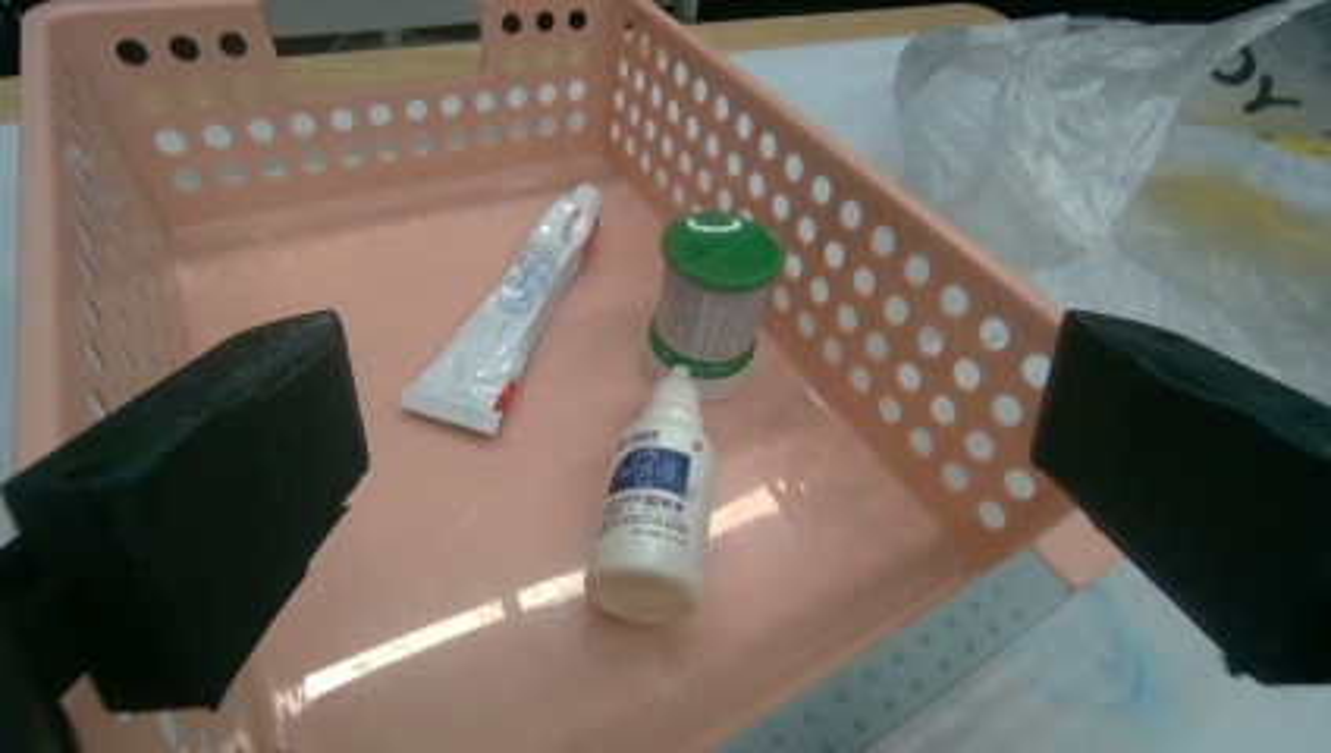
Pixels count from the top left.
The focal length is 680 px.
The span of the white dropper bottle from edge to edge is 2.6 cm.
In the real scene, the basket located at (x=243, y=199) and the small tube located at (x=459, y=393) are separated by 14.1 cm, point to point.
